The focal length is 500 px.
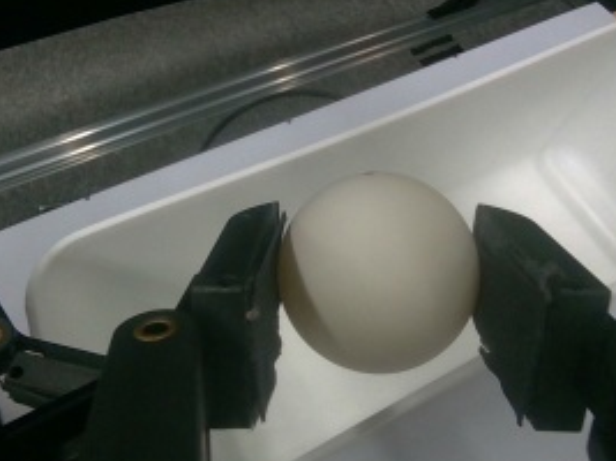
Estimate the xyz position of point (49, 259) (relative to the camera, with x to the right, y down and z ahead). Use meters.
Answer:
(-0.084, 0.009, 0.167)

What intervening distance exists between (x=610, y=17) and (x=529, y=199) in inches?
6.91

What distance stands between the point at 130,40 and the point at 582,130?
122.6cm

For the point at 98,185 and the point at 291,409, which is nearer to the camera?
the point at 291,409

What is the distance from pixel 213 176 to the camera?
0.974 ft

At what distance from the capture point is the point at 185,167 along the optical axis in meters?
0.299

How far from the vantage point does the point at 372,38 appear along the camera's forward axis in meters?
1.216

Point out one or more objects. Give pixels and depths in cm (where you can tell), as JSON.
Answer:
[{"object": "tray", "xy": [577, 81], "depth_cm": 23.7}, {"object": "white ball", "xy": [377, 273]}]

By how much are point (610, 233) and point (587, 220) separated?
0.044 ft

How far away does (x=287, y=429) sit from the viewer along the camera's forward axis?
230mm

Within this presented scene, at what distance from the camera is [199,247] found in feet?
0.677

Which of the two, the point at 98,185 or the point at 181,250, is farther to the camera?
the point at 98,185

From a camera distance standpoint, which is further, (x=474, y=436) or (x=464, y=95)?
(x=474, y=436)

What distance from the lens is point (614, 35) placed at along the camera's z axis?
8.42 inches

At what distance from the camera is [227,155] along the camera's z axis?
11.90 inches

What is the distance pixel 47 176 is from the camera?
3.718ft

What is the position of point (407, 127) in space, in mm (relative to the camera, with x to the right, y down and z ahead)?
(40, -41, 200)

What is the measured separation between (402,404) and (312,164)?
93 mm
